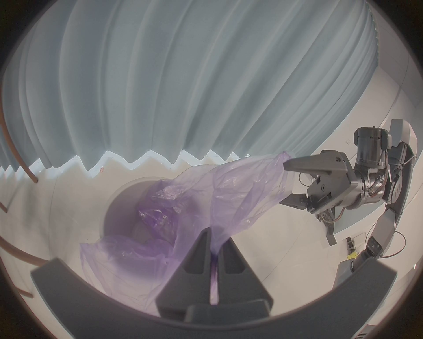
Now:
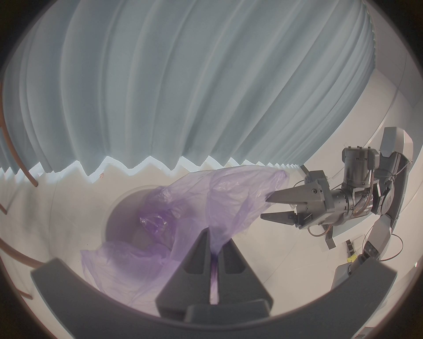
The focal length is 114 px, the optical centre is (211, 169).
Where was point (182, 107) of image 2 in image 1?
[183, 98]
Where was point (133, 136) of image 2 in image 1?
[133, 130]
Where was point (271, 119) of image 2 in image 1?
[274, 112]
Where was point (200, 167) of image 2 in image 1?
[201, 161]
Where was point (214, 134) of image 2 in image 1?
[216, 127]
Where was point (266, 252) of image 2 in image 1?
[268, 247]
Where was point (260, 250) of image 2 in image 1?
[262, 245]
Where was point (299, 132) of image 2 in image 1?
[302, 126]
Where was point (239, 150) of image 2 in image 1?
[241, 144]
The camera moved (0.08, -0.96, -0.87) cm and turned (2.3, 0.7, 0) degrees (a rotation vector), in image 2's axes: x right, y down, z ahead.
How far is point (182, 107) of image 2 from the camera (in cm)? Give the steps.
Same point in image 1: (183, 98)
Lens distortion: too large to triangulate
Depth ≈ 36.8 cm
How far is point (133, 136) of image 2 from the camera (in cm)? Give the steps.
Same point in image 1: (133, 130)
Lens distortion: too large to triangulate
Depth ≈ 38.8 cm
